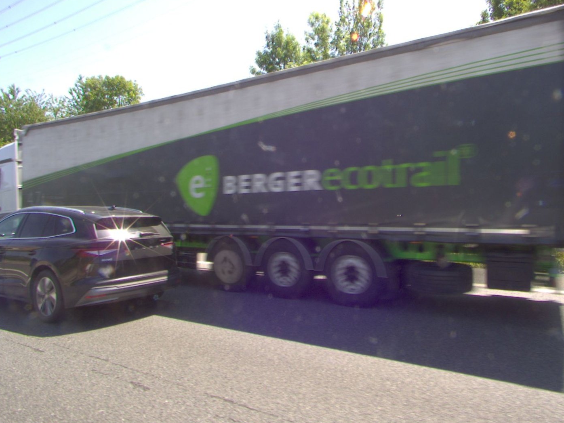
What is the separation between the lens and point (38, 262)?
5.79 m

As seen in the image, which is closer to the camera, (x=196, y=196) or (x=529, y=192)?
(x=529, y=192)

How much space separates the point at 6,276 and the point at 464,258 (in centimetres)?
701

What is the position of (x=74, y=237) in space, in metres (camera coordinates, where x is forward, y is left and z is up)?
(5.71, 2.88, -0.35)

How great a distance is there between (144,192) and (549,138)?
7.75 metres

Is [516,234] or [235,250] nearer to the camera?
[516,234]

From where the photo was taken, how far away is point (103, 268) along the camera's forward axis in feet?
17.8

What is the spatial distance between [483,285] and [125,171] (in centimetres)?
791

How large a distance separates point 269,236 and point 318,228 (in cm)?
108

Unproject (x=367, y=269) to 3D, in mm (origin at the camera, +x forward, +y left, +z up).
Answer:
(6244, -1372, -884)

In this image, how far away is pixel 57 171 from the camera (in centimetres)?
1124

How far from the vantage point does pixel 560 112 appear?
463 centimetres

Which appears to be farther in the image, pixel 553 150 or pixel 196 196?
pixel 196 196

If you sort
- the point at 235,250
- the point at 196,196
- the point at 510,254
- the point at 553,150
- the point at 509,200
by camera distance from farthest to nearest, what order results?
the point at 196,196, the point at 235,250, the point at 510,254, the point at 509,200, the point at 553,150

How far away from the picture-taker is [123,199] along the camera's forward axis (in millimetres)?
9552

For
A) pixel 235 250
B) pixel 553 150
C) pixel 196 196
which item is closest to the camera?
pixel 553 150

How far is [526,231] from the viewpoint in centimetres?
486

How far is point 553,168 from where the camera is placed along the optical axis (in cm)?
469

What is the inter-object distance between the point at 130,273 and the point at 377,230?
362 centimetres

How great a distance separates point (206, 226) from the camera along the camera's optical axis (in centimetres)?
800

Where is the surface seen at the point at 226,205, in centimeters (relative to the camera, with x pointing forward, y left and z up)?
(768, 107, 12)

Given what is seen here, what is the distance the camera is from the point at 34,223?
6.29m

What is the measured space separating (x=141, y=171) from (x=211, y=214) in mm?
2378
